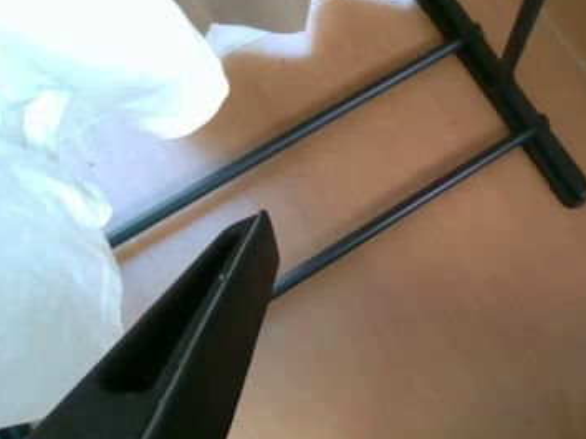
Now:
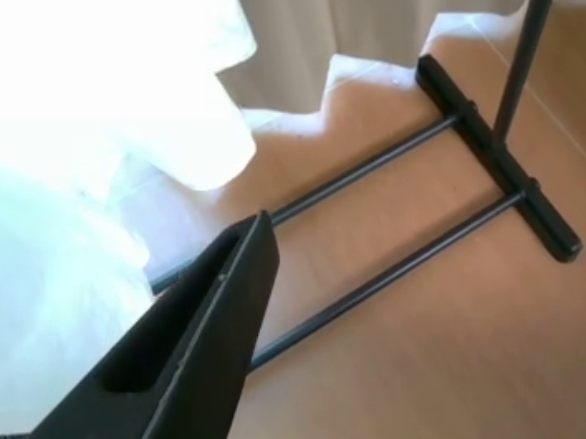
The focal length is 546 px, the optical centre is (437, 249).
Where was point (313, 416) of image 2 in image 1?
[304, 368]
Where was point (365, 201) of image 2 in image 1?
[357, 136]
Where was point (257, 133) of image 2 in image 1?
[233, 57]
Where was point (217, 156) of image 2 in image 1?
[183, 99]
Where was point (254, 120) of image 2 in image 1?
[229, 39]
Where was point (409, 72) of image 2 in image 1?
out of view
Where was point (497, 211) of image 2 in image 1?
[502, 151]
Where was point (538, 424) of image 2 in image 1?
[538, 379]
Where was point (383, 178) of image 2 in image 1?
[377, 110]
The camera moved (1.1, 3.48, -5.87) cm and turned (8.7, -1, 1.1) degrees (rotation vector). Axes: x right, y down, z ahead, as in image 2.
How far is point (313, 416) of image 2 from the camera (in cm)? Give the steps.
Match in image 1: (304, 368)
Lens distortion: small
Without the rotation = (304, 368) rotated by (-8.7, 1, -1.1) degrees = (311, 460)
Disparity in y = 460 - 416 = 44 px
Pixels from centre = 460 - 249 = 211 px
Depth = (focal length * move down - pixels from centre * move ahead) / disparity = (546 * 3.48 - 211 * (-5.87)) / 44 = (1900.08 - (-1238.57)) / 44 = 3138.65 / 44 = 71.3 cm
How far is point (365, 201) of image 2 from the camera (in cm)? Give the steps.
Match in image 1: (357, 136)
Lens distortion: small
Without the rotation = (357, 136) rotated by (-8.7, 1, -1.1) degrees = (367, 222)
Disparity in y = 222 - 201 = 21 px
Pixels from centre = 222 - 249 = -27 px
Depth = (focal length * move down - pixels from centre * move ahead) / disparity = (546 * 3.48 - (-27) * (-5.87)) / 21 = (1900.08 - 158.49) / 21 = 1741.59 / 21 = 82.9 cm
